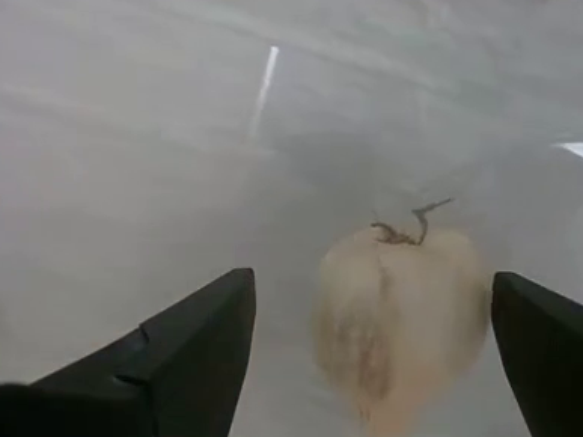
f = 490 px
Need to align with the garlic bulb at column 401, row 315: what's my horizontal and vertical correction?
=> The move is 0.6 centimeters right and 0.8 centimeters down.
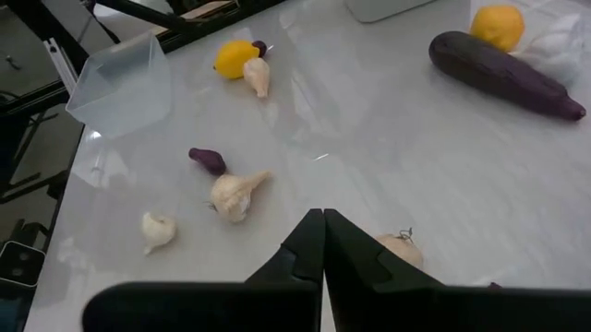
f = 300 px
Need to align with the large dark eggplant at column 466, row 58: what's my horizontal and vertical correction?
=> The move is 16.6 centimeters right and 5.3 centimeters up.
